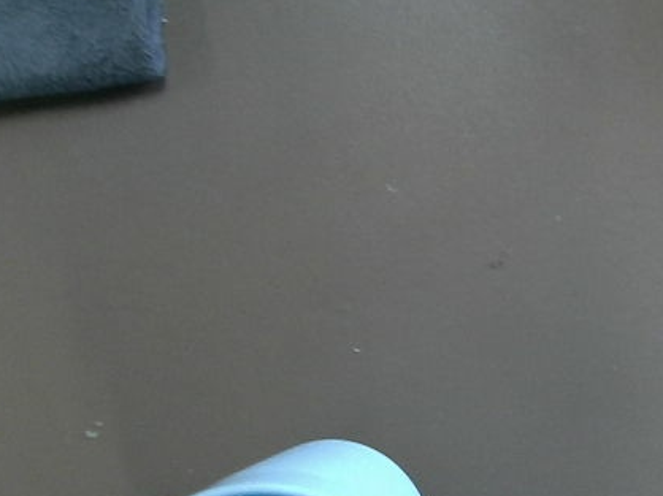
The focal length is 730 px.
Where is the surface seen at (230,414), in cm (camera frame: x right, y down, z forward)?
(-3.3, 5.5, 24.7)

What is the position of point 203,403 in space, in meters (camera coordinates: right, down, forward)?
(-0.042, 0.052, 0.249)

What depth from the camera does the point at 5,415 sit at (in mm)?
256

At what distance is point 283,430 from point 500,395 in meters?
0.07

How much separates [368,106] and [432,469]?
12.6 centimetres

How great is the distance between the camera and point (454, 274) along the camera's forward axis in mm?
246

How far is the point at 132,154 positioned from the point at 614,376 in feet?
0.60

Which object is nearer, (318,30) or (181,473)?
(181,473)

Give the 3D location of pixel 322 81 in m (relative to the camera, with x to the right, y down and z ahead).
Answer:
(-0.003, -0.059, 0.263)

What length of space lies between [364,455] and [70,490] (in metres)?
0.10

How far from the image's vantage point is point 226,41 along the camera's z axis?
0.884 feet

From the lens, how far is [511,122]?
25.3cm

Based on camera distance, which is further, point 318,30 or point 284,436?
point 318,30

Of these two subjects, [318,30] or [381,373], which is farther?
[318,30]

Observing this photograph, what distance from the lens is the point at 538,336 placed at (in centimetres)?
24.0

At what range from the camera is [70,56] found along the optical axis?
0.26 meters

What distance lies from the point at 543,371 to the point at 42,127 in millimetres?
196

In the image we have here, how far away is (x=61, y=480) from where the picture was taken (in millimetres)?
250

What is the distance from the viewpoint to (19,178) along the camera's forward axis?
0.27 meters

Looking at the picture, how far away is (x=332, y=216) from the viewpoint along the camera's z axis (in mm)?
255

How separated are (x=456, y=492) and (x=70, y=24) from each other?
207 mm
